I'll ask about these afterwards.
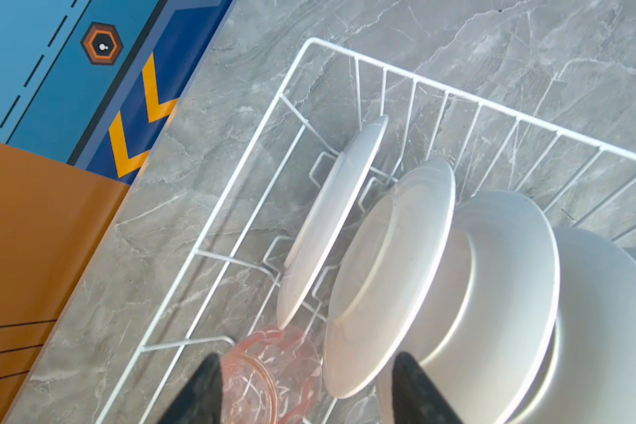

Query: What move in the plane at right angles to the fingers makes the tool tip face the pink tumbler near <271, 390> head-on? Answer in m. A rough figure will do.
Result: That's 0.02 meters to the left and 0.14 meters down.
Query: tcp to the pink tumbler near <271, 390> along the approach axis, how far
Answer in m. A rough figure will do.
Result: 0.09 meters or so.
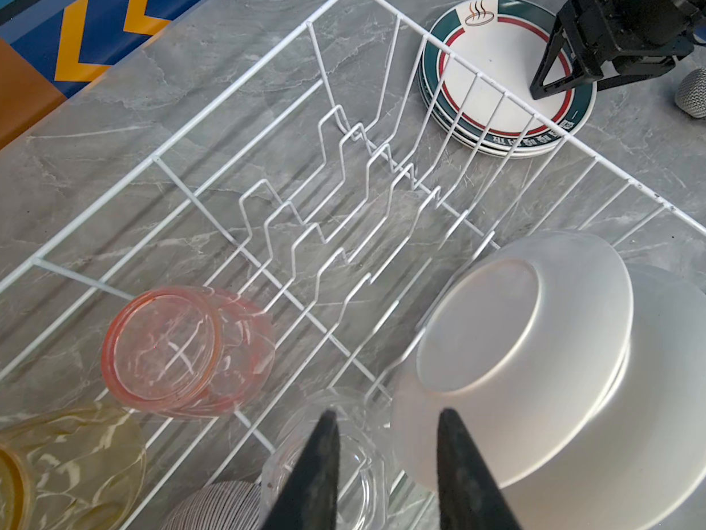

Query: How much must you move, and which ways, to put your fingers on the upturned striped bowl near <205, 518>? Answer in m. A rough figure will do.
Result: Shift 0.11 meters to the left, 0.17 meters down and 0.07 meters forward.
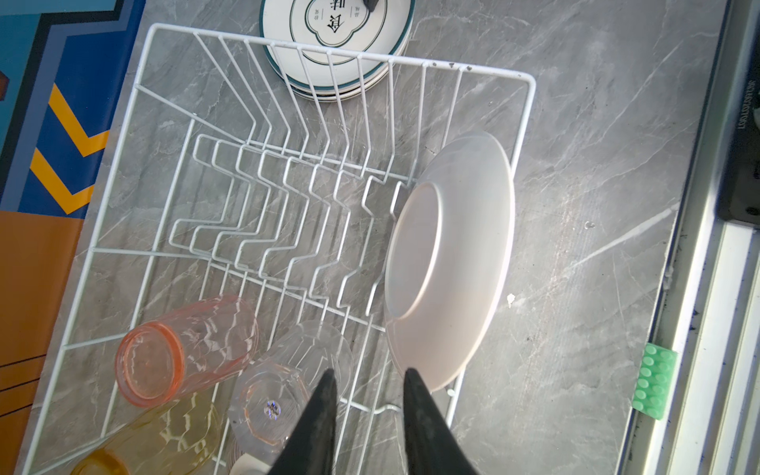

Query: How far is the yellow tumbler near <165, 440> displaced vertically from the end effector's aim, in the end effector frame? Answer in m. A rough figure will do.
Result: Looks like 0.18 meters down.
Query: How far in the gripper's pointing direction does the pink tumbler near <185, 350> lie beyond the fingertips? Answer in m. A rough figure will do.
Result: 0.10 meters more.
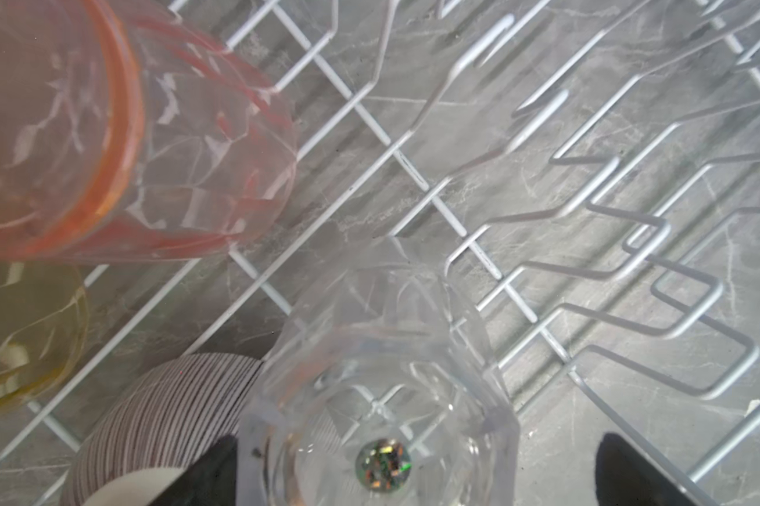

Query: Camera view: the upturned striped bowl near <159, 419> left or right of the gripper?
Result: The upturned striped bowl near <159, 419>? left.
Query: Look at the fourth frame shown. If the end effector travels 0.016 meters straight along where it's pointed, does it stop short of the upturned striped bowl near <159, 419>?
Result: yep
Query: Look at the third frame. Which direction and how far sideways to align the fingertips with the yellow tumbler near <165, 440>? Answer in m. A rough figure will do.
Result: It comes to 0.19 meters to the left.
